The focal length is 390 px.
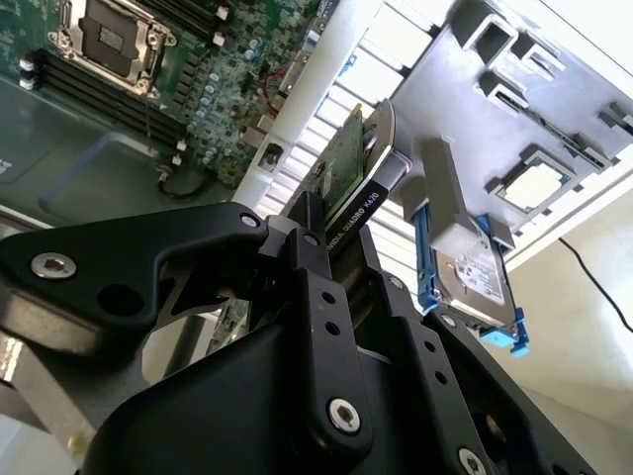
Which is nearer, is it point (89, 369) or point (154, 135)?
point (89, 369)

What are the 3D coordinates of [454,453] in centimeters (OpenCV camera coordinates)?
(2.3, 3.6, 6.5)

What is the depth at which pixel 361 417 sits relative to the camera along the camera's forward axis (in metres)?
0.06

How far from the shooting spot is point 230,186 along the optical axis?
0.43 metres

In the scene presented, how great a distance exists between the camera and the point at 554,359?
2122 millimetres

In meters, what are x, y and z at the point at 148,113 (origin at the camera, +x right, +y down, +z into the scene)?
(-0.164, -0.121, 0.383)

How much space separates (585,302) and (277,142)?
6.745 ft

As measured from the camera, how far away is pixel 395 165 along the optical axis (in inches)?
4.81

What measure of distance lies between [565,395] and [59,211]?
112.88 inches

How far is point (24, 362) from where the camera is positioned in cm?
6.3

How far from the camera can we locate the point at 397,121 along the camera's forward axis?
0.13 meters

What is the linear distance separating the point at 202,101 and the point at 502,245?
0.35 m

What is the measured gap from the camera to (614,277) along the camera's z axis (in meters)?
1.69

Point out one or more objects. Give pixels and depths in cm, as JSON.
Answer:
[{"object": "gpu", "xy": [348, 182], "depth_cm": 13.4}]

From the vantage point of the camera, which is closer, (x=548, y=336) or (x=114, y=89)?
(x=114, y=89)

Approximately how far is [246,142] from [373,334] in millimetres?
288

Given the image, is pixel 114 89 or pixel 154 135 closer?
pixel 114 89

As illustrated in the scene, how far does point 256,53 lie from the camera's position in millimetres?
334
